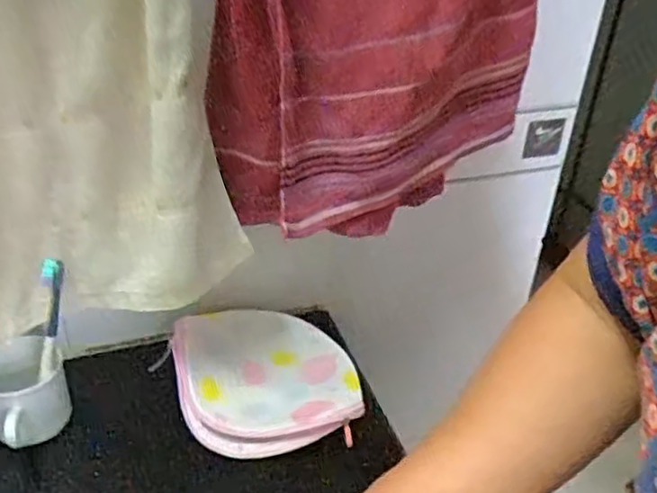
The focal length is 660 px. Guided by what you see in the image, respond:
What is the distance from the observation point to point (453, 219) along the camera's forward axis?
81.9cm

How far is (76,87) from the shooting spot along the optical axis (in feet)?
1.580

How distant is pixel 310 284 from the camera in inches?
31.69

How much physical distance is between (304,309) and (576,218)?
0.376 m

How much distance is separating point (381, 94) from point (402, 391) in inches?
20.97

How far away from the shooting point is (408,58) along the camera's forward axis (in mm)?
491

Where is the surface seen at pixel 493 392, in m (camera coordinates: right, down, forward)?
(0.095, 0.085, 0.384)

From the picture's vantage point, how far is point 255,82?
519 mm

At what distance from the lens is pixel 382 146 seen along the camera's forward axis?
0.538 metres

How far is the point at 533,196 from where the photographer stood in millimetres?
836

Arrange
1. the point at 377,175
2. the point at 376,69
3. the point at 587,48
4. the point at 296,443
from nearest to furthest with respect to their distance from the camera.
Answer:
the point at 376,69 < the point at 377,175 < the point at 296,443 < the point at 587,48

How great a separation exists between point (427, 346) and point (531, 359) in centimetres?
53.7

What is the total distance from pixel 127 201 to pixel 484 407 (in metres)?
0.325

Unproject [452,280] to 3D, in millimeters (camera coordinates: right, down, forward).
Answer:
(163, 45, 877)

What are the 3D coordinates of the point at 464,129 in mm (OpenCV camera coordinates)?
(116, -100, 564)

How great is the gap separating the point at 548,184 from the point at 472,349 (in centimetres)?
25.6

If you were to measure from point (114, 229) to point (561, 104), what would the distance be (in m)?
0.508

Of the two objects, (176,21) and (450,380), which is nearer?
(176,21)

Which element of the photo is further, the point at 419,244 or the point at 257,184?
the point at 419,244

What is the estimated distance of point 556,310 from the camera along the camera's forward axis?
1.271ft

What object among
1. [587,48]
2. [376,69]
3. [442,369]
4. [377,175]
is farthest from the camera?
[442,369]

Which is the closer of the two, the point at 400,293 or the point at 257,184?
the point at 257,184

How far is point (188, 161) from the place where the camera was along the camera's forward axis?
505mm
